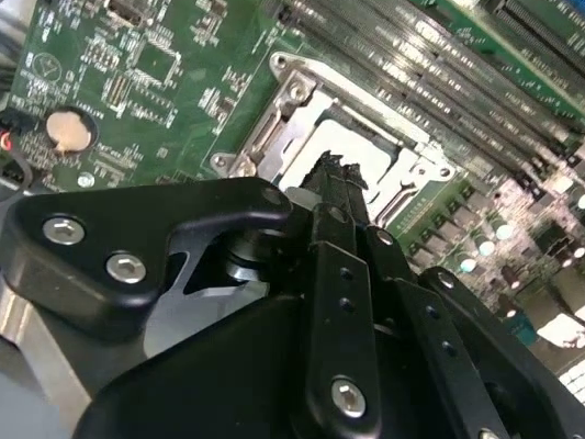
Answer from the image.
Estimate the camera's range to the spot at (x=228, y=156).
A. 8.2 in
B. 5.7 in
A
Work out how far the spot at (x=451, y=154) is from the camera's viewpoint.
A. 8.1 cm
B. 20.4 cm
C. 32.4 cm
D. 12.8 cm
B
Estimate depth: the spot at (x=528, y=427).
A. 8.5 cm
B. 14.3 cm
A
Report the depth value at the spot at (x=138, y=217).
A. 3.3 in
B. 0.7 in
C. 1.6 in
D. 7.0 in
A
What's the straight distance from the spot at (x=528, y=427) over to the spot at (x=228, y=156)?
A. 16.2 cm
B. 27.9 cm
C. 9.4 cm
A
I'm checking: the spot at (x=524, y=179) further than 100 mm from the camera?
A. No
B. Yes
B
